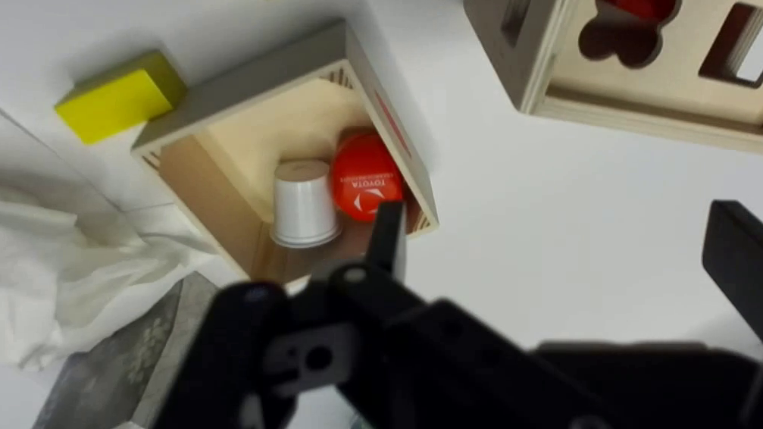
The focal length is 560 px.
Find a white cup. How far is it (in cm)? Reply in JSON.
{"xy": [302, 205], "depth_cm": 35.5}
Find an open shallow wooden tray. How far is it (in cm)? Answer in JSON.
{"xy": [373, 99], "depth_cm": 31.8}
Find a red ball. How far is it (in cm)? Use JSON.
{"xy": [365, 167], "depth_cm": 35.0}
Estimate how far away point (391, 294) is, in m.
0.108
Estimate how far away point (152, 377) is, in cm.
32.3
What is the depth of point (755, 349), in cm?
58.0
